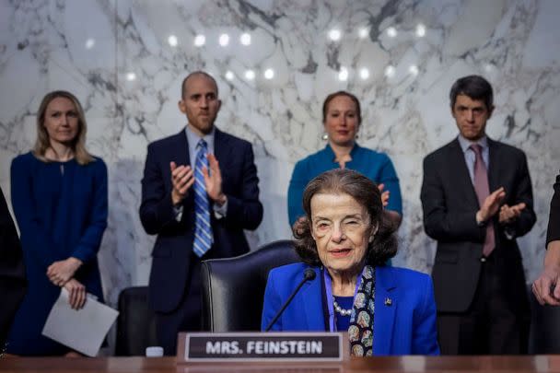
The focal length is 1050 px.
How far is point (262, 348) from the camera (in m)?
2.30
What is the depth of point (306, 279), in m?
2.98
